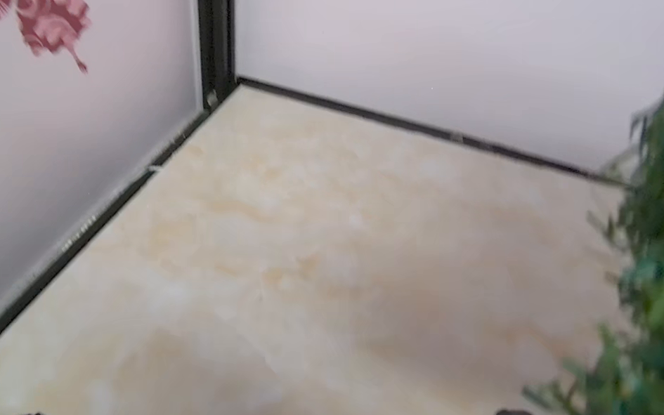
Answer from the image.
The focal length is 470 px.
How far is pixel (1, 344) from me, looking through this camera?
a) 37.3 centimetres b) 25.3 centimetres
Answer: b
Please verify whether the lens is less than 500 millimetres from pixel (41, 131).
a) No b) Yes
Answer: b
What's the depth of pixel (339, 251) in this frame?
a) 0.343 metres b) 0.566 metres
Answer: a
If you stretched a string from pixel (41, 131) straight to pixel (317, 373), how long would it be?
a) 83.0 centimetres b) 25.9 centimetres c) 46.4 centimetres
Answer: b
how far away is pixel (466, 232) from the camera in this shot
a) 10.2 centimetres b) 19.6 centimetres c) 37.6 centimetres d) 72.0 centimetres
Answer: c
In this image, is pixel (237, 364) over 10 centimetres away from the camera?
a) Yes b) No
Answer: a
